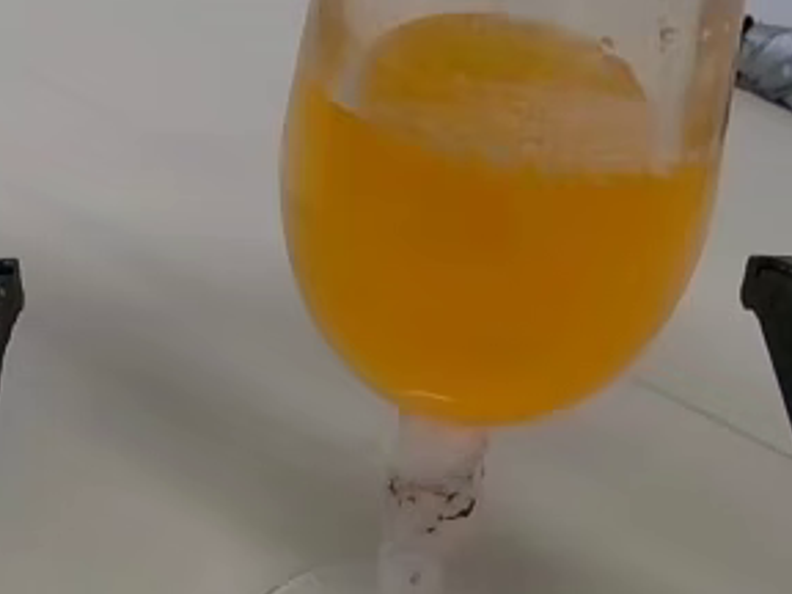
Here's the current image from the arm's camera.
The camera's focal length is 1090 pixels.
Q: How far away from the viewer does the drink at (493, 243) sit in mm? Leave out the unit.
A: 154
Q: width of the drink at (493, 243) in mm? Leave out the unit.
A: 66
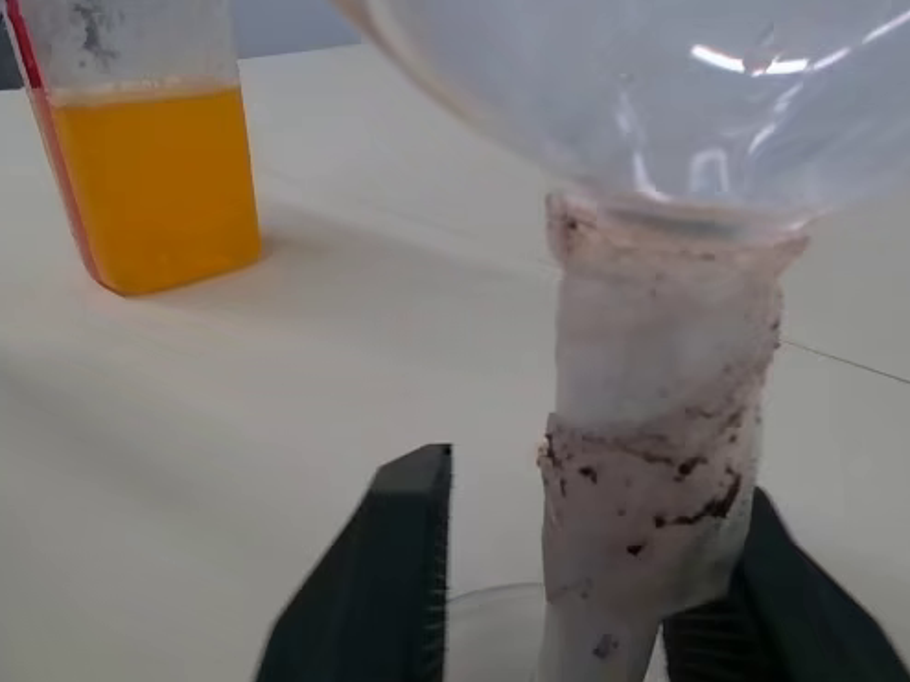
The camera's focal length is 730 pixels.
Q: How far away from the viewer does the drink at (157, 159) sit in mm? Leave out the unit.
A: 226
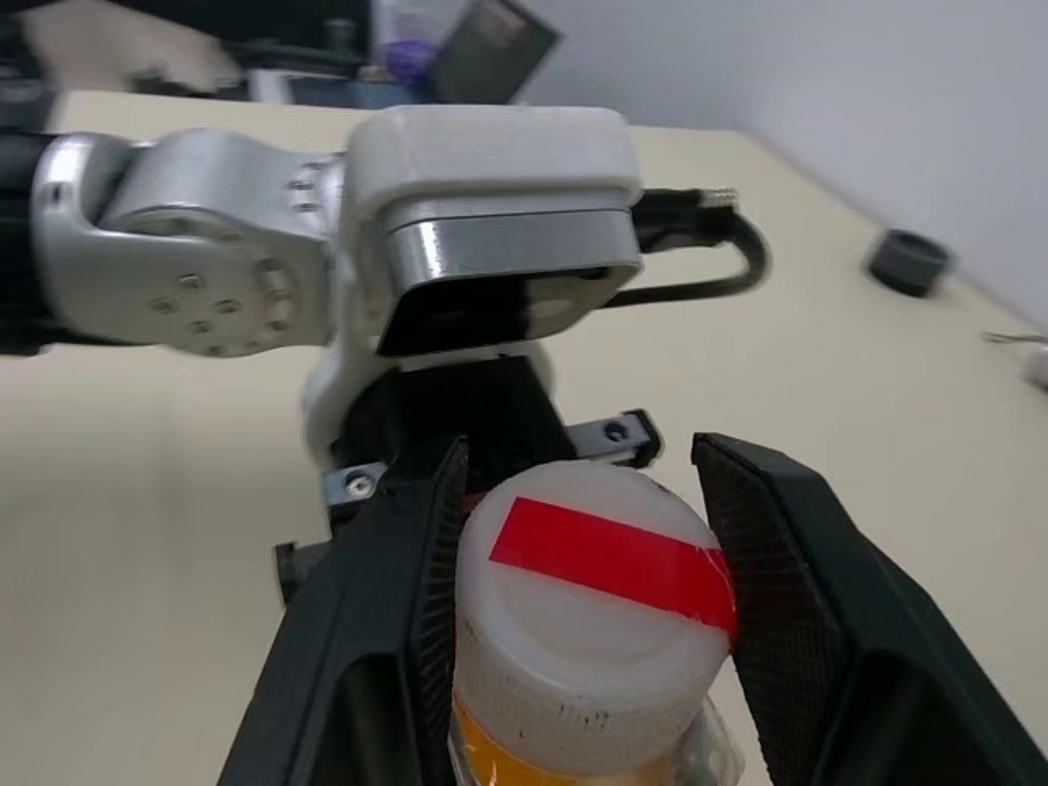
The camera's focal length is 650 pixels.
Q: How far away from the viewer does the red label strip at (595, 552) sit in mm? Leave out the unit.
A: 85
